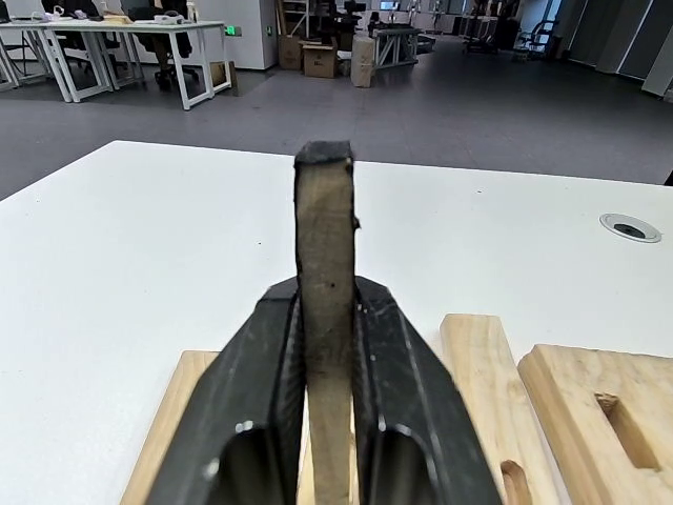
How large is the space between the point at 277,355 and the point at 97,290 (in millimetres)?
263

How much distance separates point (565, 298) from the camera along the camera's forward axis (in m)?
0.27

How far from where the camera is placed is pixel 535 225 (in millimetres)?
354

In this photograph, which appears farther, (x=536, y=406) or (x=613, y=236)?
(x=613, y=236)

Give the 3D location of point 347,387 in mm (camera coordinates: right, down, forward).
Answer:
(3, 29, 77)

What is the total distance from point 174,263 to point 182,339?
0.296 ft

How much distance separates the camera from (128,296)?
0.823ft

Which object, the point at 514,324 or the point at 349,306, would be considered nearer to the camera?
the point at 349,306

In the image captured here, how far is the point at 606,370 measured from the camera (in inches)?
7.11

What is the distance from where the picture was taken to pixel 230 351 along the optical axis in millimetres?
64

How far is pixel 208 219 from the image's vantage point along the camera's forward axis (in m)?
0.34

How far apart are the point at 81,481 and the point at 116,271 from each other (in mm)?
168

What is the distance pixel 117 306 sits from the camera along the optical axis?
9.55 inches

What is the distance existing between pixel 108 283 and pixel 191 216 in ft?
0.37

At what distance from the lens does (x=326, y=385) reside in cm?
7.6

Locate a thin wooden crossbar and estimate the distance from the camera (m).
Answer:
[325, 274], 0.068 m

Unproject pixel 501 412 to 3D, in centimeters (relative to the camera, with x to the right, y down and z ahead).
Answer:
(8.5, 7.4, 16.4)

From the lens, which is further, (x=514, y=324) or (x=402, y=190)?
(x=402, y=190)
